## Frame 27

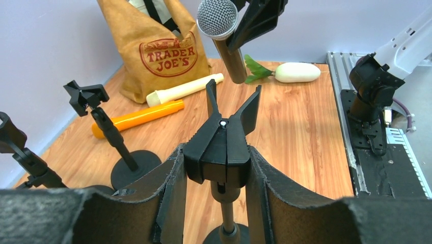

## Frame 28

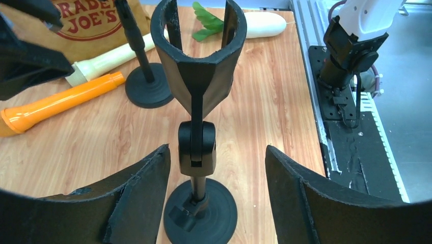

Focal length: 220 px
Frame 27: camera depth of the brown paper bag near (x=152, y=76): 58.5 centimetres
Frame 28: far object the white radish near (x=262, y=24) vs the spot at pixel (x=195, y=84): the white radish near (x=262, y=24)
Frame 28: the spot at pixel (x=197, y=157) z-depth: 11.7 centimetres
